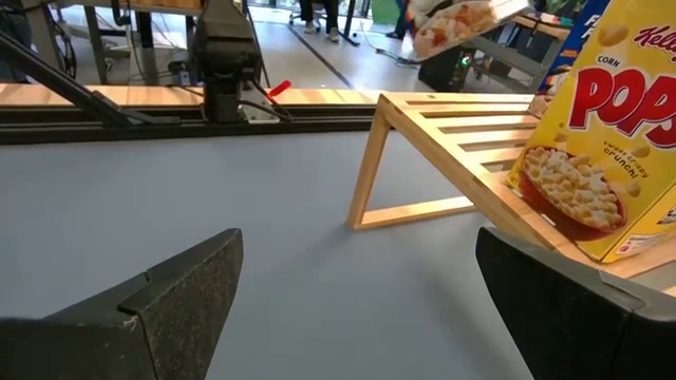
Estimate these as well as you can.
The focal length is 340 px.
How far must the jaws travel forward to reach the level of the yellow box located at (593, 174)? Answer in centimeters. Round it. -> 7 cm
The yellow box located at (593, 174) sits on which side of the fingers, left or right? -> right
